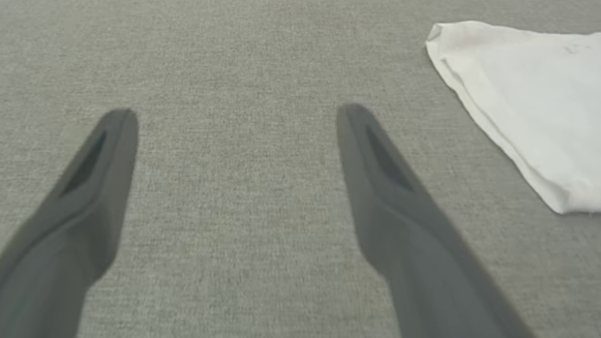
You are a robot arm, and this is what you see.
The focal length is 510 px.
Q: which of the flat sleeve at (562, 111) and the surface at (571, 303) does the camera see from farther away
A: the flat sleeve at (562, 111)
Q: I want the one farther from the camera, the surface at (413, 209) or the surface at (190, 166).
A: the surface at (190, 166)
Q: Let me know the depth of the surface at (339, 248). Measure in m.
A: 0.200 meters
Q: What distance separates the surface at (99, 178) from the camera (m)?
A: 0.083 meters
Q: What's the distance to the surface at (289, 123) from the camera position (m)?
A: 0.245 meters
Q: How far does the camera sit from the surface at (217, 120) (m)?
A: 0.247 meters
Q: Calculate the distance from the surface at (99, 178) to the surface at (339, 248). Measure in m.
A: 0.129 meters
